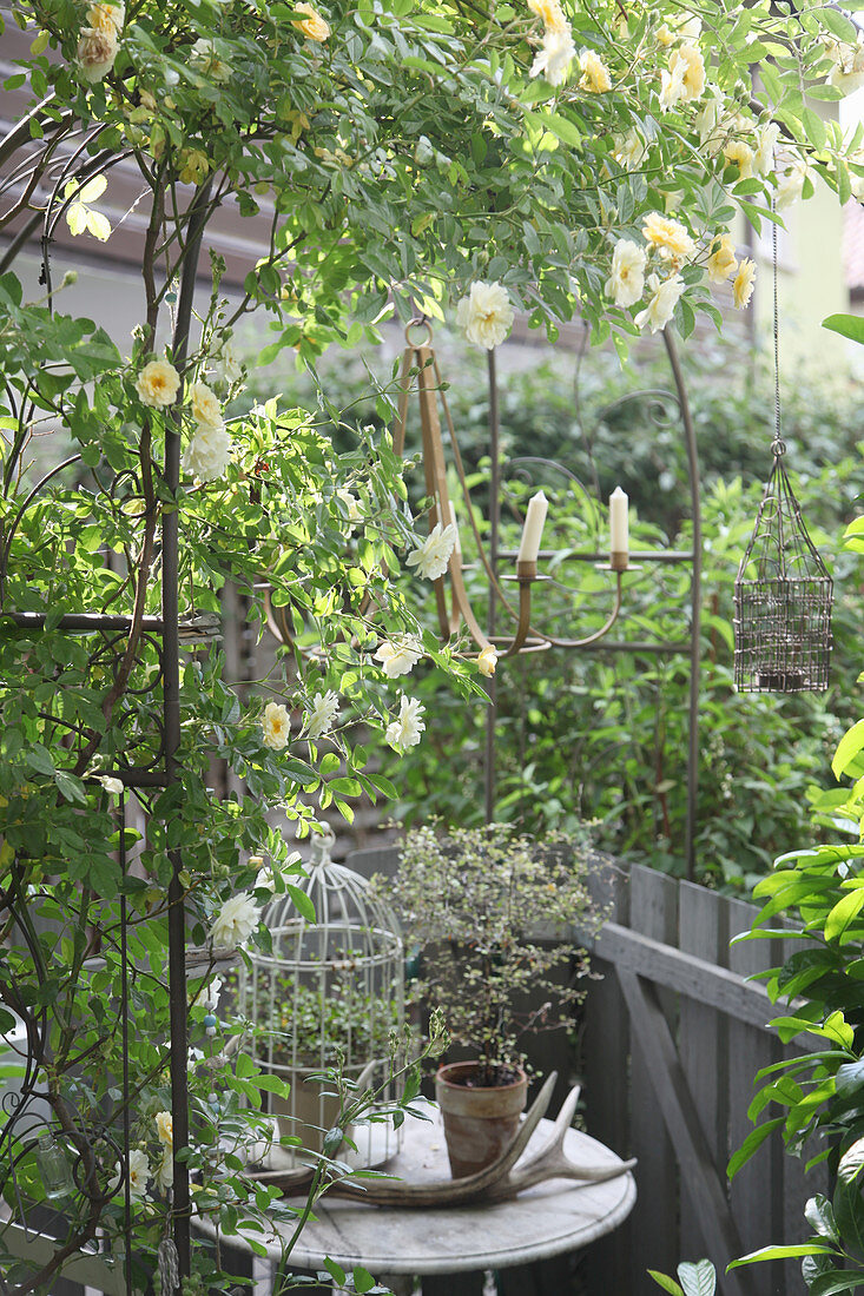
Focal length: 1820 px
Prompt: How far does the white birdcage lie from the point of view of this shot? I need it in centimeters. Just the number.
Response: 259

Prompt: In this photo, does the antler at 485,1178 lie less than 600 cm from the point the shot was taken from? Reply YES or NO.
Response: YES

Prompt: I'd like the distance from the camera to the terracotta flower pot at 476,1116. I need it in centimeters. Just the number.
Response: 249

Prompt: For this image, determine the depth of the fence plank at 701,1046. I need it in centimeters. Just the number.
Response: 283

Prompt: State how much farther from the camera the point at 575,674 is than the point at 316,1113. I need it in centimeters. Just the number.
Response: 105

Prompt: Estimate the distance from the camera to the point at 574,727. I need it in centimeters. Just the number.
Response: 354

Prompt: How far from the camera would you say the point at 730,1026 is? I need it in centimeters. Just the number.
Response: 274

